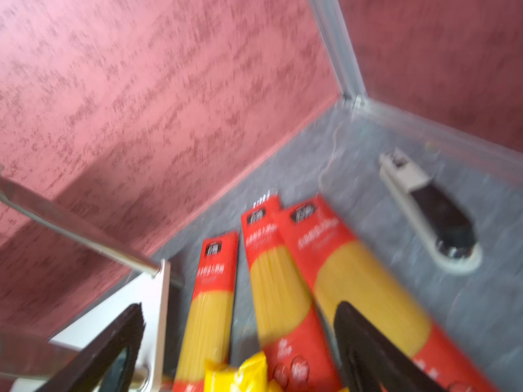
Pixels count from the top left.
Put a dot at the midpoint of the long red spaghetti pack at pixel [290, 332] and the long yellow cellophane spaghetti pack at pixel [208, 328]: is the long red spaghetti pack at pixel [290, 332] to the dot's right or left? right
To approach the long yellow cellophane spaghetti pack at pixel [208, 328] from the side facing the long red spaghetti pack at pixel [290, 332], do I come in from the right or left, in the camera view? right
